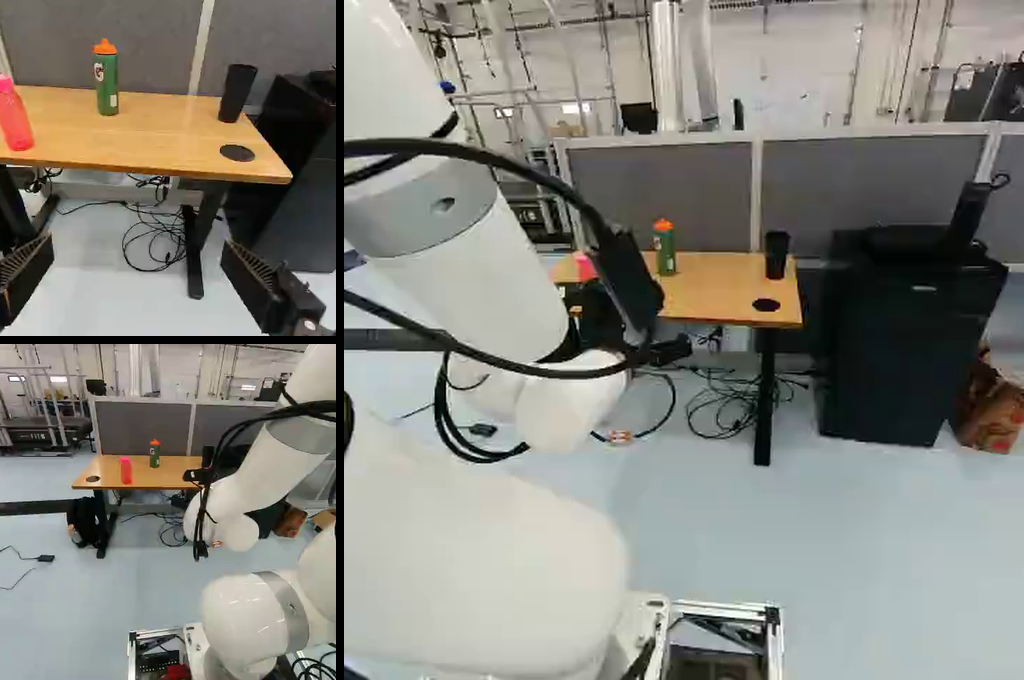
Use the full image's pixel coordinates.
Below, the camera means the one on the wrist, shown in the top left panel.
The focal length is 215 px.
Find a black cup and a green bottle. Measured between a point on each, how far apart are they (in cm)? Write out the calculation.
Black cup: pixel (237, 94), depth ≈ 69.6 cm
Green bottle: pixel (108, 82), depth ≈ 70.2 cm
Offset in the image plane ≈ 42.4 cm
Depth offset = 70.2 - 69.6 = 0.6 cm
Straight-line distance = √(offset in the image plane² + depth offset²) = √(42.4² + 0.6²) = 42.4 cm
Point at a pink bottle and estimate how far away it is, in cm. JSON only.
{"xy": [12, 118], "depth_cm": 53.3}
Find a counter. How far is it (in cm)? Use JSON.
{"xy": [129, 140], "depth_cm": 64.0}
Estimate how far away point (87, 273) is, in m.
1.035
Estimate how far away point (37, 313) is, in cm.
90.4
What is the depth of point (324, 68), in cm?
89.8
